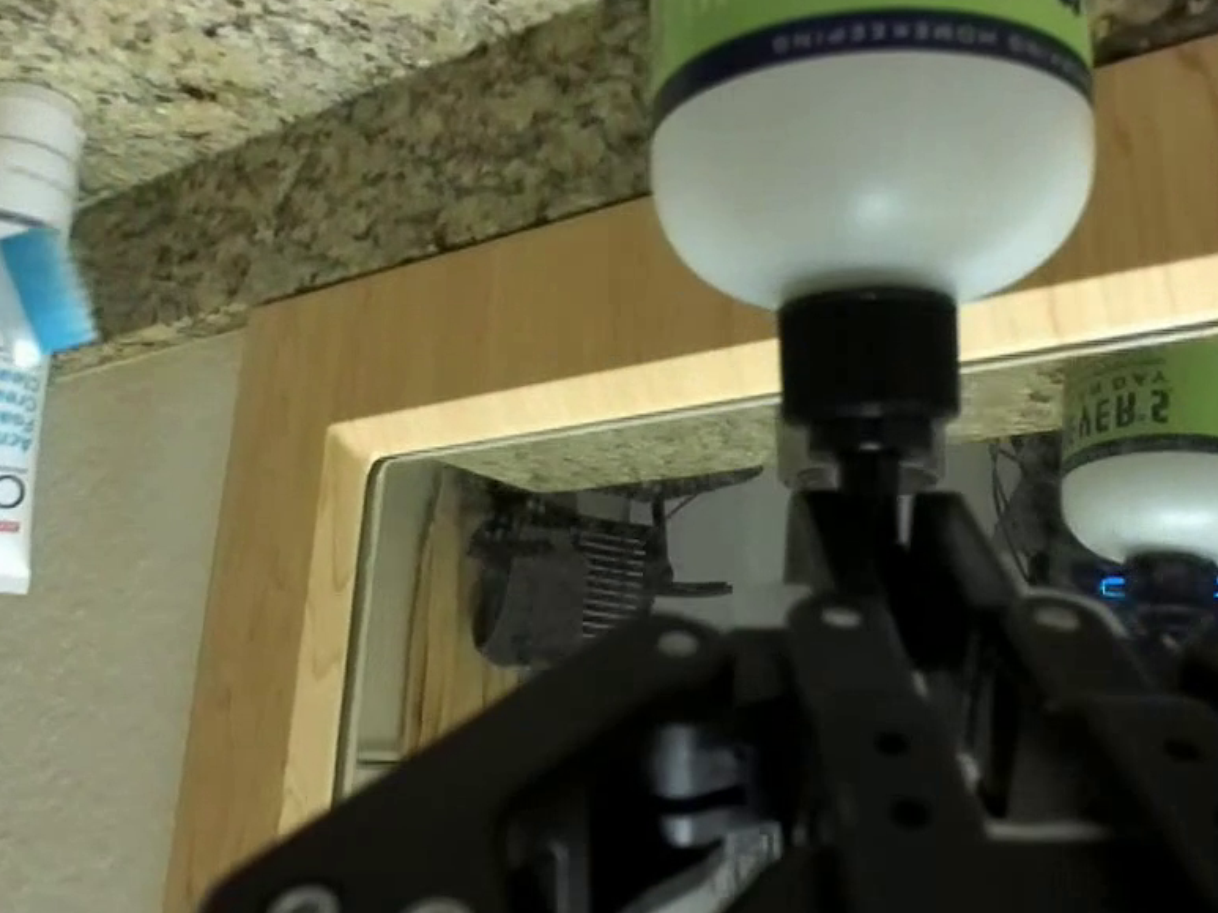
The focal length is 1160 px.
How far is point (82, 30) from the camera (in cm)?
41.4
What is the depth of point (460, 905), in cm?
8.6
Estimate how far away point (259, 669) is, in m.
0.40
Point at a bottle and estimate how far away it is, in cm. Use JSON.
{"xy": [875, 161], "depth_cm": 15.4}
